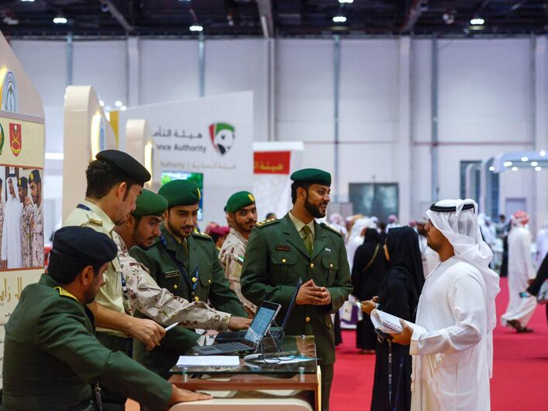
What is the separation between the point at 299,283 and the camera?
3.14 meters

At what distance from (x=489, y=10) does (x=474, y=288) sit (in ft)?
60.0

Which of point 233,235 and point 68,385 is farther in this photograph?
point 233,235

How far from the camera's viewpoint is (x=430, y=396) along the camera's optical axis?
327 centimetres

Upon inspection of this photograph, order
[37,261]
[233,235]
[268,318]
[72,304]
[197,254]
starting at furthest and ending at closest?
[233,235] > [37,261] > [197,254] > [268,318] > [72,304]

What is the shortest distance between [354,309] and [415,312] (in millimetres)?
5132

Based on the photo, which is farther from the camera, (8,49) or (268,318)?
(8,49)

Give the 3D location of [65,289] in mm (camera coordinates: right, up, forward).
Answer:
(-616, -249, 2263)

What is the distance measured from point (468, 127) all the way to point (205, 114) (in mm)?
11286

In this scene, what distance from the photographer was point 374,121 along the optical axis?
67.2 ft

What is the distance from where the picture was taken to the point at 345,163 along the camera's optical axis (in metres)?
20.5

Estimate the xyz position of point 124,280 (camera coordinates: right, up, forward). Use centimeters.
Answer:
(-56, -28, 289)

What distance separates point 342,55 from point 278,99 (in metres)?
2.06

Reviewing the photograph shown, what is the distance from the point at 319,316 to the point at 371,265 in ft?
14.3

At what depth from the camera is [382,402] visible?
465 cm

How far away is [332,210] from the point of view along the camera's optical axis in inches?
739

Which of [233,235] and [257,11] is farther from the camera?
[257,11]

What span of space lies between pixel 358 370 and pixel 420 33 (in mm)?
14831

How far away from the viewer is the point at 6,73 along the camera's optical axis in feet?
14.0

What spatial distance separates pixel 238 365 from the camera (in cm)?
249

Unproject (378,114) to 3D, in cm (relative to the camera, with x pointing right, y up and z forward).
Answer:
(279, 242, 2047)

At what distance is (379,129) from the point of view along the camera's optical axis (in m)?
20.5

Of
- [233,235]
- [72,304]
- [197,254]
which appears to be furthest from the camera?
[233,235]
